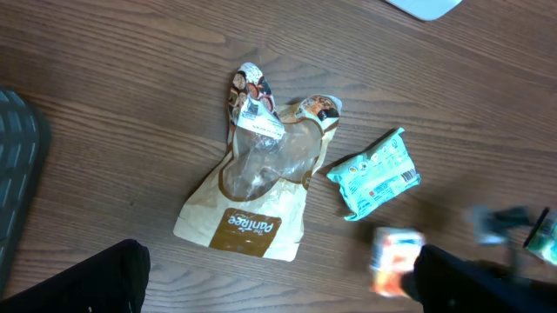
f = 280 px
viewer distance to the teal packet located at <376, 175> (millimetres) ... 351
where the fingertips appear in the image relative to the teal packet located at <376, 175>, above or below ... below
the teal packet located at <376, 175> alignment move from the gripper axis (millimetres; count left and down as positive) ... [-120, 102]
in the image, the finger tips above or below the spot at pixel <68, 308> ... above
